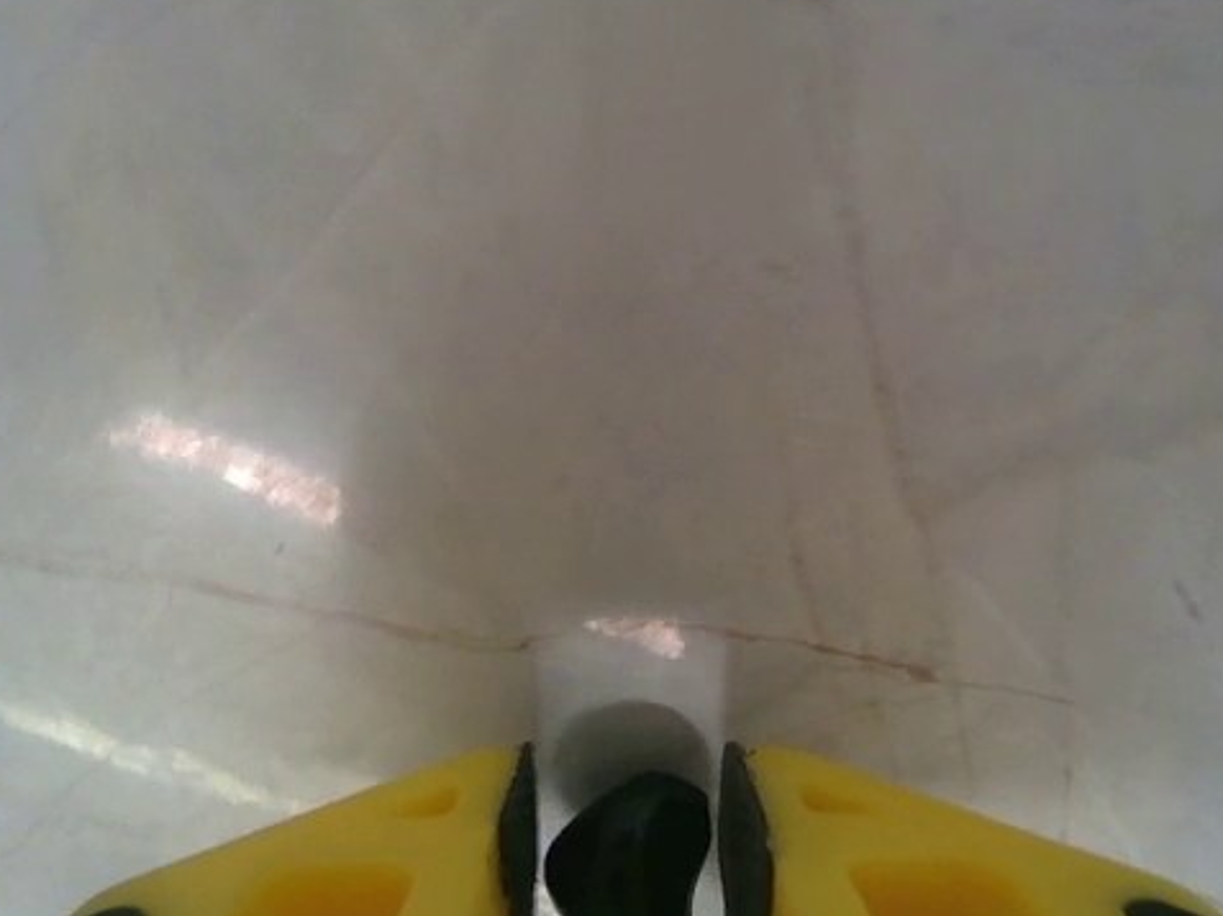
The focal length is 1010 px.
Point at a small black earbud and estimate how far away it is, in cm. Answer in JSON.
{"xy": [637, 881], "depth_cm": 9.1}
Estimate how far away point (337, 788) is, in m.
0.10
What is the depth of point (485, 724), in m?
0.10
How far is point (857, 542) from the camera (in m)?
0.09
